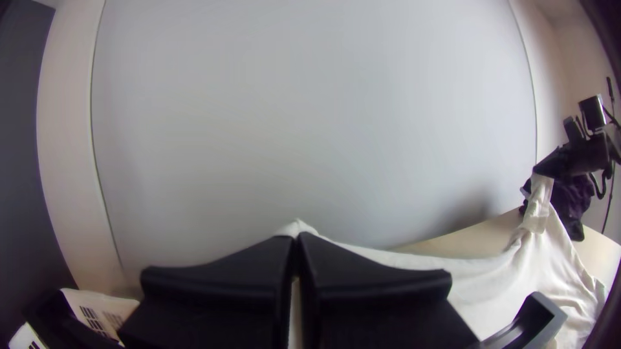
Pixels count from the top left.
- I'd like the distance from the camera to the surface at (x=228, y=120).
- 502 millimetres
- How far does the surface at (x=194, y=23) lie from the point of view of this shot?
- 437 millimetres
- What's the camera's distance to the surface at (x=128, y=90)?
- 459 millimetres
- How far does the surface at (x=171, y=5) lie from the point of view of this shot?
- 413 millimetres
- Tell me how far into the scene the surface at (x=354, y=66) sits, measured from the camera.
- 489 millimetres
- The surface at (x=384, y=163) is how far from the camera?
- 549 millimetres
